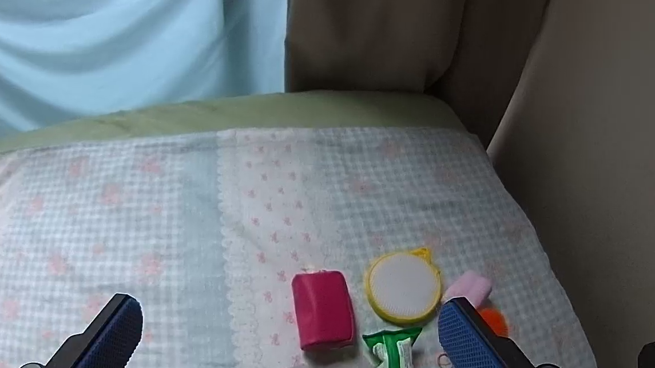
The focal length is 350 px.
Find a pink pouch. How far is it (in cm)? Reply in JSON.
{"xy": [325, 316], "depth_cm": 41.3}
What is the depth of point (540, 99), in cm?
64.8
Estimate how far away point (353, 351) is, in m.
0.425
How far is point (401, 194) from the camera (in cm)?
58.5
